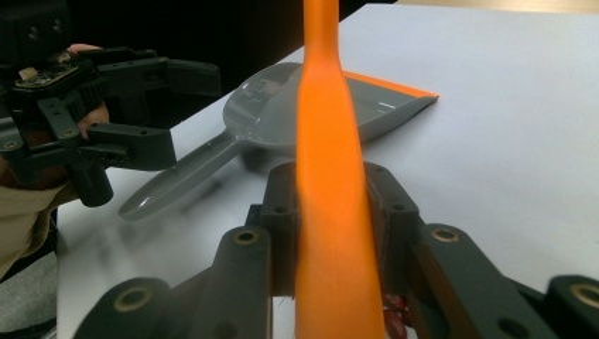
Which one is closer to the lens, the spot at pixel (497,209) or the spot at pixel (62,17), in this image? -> the spot at pixel (497,209)
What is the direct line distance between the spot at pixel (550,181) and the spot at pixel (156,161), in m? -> about 0.220m
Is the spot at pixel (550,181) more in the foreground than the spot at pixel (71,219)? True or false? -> true
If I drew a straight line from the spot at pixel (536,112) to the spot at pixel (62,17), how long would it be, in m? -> about 0.329m
